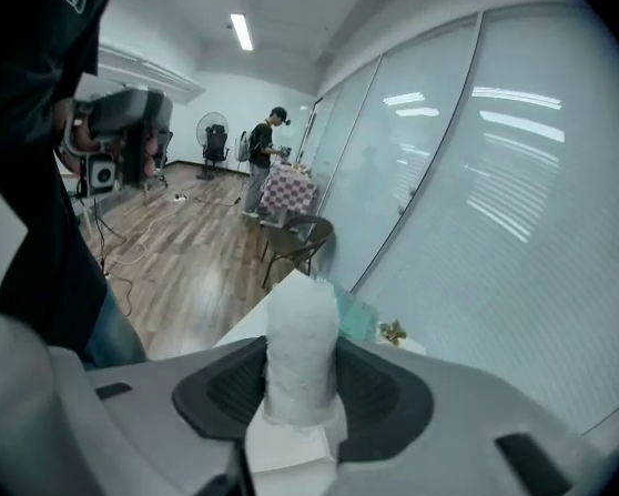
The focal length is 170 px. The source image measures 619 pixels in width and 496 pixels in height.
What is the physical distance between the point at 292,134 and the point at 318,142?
1.954 meters

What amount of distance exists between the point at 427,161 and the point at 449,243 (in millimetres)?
433

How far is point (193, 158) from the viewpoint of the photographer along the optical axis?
404.7cm

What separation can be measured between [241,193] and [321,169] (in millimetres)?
1940

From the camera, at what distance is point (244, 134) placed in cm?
207.8

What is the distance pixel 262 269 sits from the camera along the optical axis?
1.741 meters

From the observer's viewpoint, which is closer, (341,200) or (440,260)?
(440,260)

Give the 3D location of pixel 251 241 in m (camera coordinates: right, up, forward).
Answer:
(-0.751, 0.091, 2.082)

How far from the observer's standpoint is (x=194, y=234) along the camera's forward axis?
179.3cm

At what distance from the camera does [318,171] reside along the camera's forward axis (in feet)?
7.688

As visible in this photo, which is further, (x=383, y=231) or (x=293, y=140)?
(x=293, y=140)

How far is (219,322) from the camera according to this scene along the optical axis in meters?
1.095

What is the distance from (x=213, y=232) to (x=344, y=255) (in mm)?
1658

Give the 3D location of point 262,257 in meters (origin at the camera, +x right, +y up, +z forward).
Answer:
(-0.547, -0.114, 1.889)

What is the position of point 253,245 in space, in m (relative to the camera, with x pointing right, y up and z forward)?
(-0.701, 0.032, 2.025)

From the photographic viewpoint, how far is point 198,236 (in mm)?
1780

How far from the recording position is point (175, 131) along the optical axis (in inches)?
135.48

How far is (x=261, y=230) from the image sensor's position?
7.826 ft

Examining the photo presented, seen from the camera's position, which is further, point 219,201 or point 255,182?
point 219,201

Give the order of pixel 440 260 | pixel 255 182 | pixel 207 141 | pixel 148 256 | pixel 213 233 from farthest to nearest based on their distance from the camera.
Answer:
pixel 207 141 → pixel 255 182 → pixel 213 233 → pixel 148 256 → pixel 440 260

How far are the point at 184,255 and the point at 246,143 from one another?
1.782 m

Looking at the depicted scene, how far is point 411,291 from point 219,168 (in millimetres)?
5363

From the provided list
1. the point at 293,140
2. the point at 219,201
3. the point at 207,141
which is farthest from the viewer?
the point at 293,140
